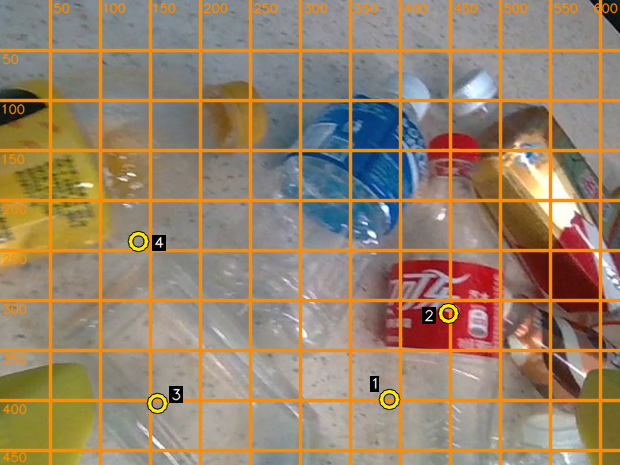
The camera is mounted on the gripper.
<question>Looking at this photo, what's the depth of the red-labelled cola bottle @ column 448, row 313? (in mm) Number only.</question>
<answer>242</answer>
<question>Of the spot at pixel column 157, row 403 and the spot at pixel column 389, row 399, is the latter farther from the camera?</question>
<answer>Yes</answer>
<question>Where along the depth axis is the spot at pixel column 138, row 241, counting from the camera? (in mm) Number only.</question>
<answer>225</answer>
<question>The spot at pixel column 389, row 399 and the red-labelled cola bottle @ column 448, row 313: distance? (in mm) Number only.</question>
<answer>70</answer>
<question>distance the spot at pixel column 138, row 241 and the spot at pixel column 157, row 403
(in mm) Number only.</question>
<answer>71</answer>
